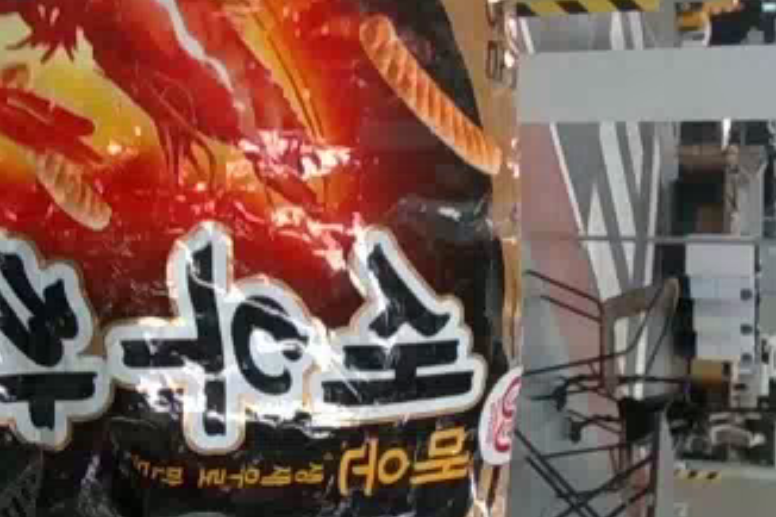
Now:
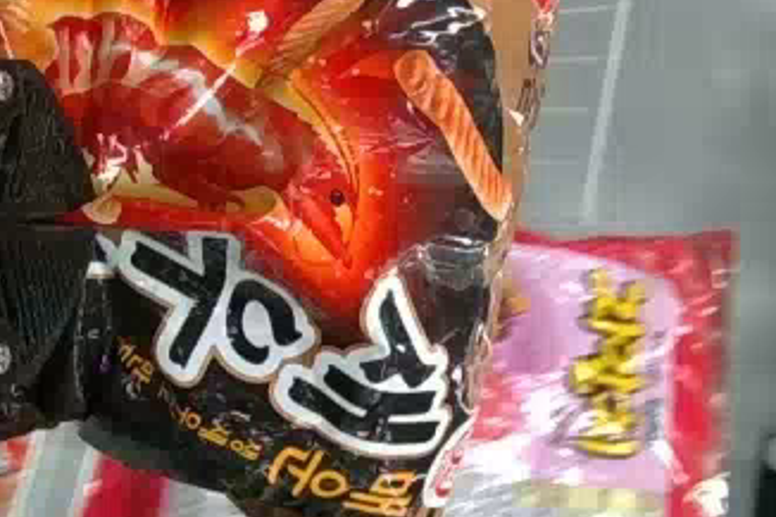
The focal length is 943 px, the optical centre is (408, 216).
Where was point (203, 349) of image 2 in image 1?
moved
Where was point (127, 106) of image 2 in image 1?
moved
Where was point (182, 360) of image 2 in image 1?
moved
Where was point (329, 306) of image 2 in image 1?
moved
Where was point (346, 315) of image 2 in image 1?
moved
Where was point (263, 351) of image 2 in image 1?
moved
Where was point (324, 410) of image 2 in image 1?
moved
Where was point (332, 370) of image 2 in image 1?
moved
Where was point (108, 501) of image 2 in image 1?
out of view
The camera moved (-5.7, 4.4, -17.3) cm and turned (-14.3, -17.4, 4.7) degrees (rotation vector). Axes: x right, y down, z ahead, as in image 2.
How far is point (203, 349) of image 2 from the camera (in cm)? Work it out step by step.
In image 1: it moved, so can't triangulate
Estimated depth ≈ 17.0 cm
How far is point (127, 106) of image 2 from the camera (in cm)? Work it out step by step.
In image 1: it moved, so can't triangulate
Estimated depth ≈ 17.0 cm
